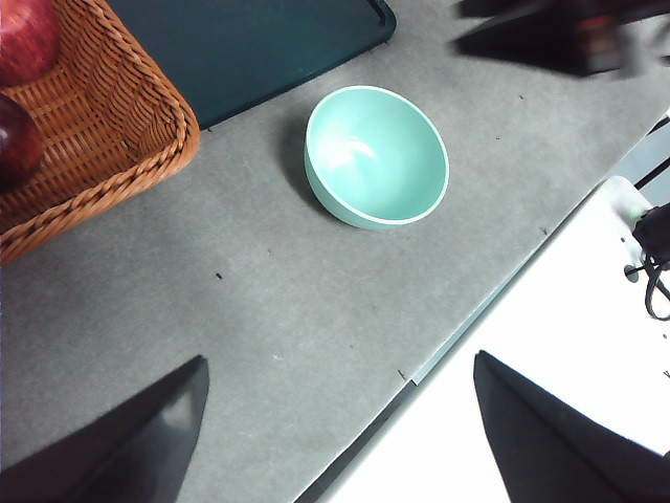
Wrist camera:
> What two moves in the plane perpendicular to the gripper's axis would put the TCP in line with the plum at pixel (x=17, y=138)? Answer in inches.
Left 7.4 inches and up 1.4 inches.
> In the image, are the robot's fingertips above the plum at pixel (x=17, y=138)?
No.
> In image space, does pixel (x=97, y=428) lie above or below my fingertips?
Below.
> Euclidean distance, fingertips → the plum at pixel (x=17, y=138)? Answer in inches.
10.1 inches.
